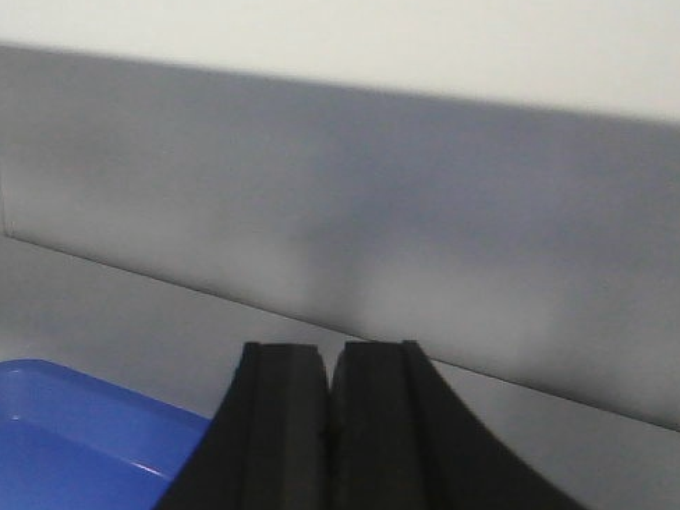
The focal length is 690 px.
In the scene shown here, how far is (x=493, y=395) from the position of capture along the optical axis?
0.494m

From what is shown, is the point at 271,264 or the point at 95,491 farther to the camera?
the point at 271,264

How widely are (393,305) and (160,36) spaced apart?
17.60 inches

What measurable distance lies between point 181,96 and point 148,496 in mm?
322

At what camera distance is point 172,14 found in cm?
11.0

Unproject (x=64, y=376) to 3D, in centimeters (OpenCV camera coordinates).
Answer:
(-16.9, 7.5, 43.0)

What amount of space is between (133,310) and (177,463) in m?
0.218

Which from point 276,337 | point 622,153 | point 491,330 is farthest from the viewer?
point 276,337

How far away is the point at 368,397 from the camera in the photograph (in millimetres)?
109

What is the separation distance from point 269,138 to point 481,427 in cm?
46.9

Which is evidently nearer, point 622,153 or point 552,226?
point 622,153

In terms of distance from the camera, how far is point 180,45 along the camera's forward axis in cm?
11.1

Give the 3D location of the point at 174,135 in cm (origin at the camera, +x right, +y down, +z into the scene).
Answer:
(-14.2, -10.3, 58.6)

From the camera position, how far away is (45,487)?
15.24 inches

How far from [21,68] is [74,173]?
0.108 metres

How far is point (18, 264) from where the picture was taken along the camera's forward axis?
25.83 inches

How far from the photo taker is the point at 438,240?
1.672ft

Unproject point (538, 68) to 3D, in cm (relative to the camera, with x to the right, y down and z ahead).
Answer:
(2.5, -2.4, 8.7)

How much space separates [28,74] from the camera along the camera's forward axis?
63.8cm

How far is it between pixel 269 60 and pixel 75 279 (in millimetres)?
576

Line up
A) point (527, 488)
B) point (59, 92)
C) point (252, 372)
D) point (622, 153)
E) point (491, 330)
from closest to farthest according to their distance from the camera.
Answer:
point (527, 488), point (252, 372), point (622, 153), point (491, 330), point (59, 92)

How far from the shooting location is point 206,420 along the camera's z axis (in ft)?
1.304

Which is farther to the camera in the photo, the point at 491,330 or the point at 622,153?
the point at 491,330
